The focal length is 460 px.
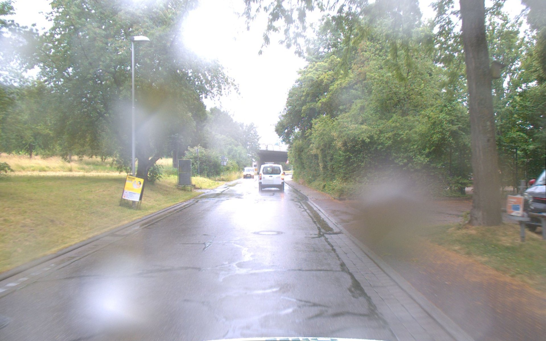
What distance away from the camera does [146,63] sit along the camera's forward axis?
2180 centimetres

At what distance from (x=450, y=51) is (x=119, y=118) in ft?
51.5

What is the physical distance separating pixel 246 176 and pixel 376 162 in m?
55.4

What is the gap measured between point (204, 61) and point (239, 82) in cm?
532

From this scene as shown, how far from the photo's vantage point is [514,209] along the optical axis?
8006 mm

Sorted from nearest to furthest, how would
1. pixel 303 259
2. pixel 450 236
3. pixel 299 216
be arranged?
1. pixel 303 259
2. pixel 450 236
3. pixel 299 216

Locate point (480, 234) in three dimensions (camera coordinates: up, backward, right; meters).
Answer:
(-1.21, -8.71, 3.85)

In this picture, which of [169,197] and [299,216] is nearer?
[299,216]

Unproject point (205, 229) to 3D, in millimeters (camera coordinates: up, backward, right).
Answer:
(-1480, -11493, -1813)

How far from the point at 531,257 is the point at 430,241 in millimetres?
2395

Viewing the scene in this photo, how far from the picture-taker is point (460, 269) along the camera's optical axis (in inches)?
265

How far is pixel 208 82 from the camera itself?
2740cm

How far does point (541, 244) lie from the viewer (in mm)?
7654

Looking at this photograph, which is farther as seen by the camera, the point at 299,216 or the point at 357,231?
the point at 299,216

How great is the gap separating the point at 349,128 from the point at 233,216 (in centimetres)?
1041

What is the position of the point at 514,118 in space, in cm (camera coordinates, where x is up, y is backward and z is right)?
(220, -2134, 1102)

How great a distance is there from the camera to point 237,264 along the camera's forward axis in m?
7.19

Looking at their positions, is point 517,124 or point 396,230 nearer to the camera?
point 396,230

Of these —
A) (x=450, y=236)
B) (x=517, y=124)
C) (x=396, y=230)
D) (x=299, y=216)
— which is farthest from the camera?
(x=517, y=124)

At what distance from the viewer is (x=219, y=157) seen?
64.7 metres

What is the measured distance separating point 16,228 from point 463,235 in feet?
30.8

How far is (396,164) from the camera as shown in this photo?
2195 cm

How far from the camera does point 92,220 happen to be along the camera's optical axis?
43.1ft
